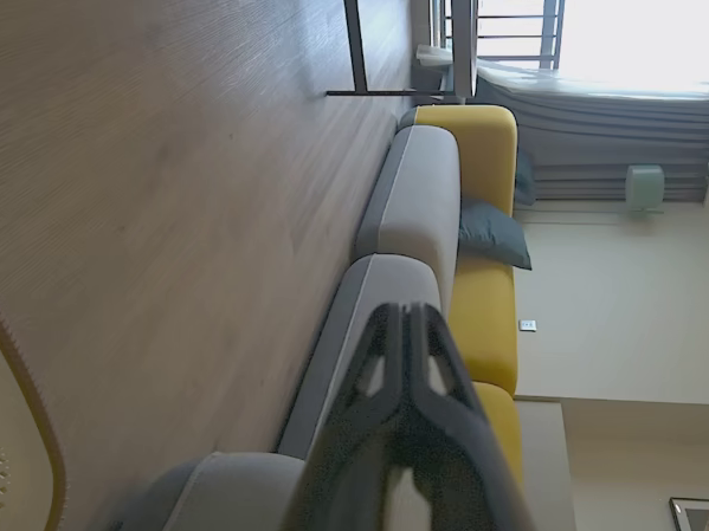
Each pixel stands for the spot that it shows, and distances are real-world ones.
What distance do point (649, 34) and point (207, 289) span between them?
10.846ft

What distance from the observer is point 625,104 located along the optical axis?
3.330 meters

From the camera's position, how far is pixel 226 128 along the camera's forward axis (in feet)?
3.738

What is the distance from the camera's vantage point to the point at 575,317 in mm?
2832

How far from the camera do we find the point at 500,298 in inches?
100.01

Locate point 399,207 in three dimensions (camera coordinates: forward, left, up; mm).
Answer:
(2169, -168, 219)

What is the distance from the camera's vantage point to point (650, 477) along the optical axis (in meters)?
2.354

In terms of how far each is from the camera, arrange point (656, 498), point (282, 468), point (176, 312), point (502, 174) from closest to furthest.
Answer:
point (282, 468)
point (176, 312)
point (656, 498)
point (502, 174)

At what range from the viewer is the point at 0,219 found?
2.116 ft

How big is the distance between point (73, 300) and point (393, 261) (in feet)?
4.138

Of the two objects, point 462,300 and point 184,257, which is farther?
point 462,300

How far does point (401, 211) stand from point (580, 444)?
1375 mm

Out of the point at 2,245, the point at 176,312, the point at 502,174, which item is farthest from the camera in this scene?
the point at 502,174

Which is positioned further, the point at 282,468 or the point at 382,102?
the point at 382,102

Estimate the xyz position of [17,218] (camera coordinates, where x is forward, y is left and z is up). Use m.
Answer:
(0.666, 0.363, 0.052)

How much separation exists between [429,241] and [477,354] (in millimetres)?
520

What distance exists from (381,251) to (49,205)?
141.8 cm

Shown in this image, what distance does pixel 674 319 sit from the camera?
2.736 m

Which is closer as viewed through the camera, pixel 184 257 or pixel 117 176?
pixel 117 176

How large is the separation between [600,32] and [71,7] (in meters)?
3.366

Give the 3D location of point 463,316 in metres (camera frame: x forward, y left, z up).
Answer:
(2.405, -0.455, -0.213)

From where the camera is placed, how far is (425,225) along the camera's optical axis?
6.784 feet

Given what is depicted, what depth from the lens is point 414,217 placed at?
6.919 feet
